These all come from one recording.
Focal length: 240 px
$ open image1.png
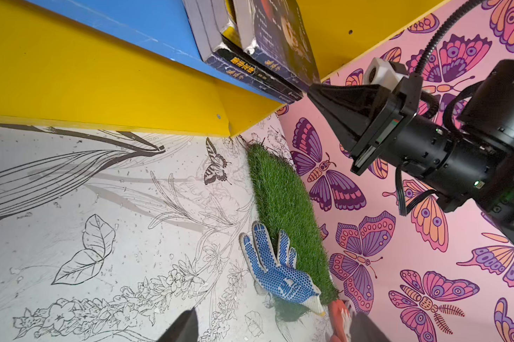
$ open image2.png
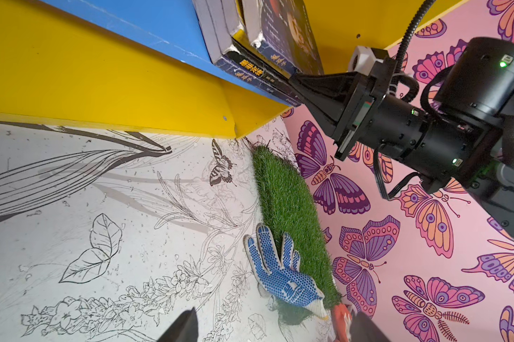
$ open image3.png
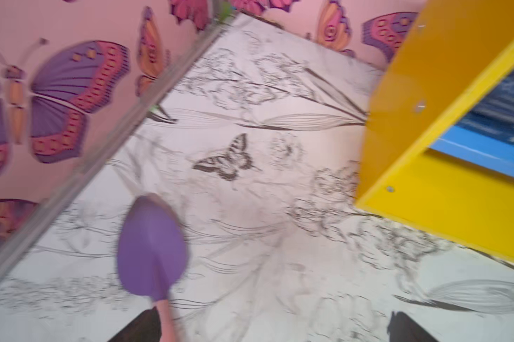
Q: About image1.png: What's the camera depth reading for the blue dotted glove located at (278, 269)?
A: 41.1 centimetres.
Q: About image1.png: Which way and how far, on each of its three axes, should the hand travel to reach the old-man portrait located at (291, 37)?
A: Go 2.8 centimetres right, 11.6 centimetres up and 29.2 centimetres forward.
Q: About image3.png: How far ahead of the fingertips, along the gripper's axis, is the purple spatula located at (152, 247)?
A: Estimated 14.8 centimetres.
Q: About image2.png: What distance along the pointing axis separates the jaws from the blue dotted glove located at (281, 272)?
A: Approx. 24.6 centimetres.
